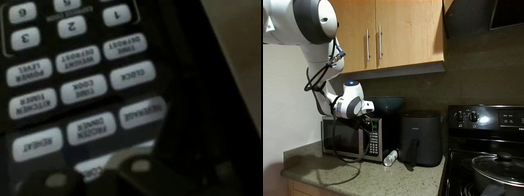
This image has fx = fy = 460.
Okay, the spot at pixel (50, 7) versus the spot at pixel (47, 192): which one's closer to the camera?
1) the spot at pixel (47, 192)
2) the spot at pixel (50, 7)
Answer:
1
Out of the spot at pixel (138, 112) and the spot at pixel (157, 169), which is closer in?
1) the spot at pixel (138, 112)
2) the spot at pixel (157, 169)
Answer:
2
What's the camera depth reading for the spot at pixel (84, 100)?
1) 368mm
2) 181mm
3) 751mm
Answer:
2
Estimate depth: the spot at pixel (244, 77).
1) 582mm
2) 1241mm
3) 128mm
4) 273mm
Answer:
3
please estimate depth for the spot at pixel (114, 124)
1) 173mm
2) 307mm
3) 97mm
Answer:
1
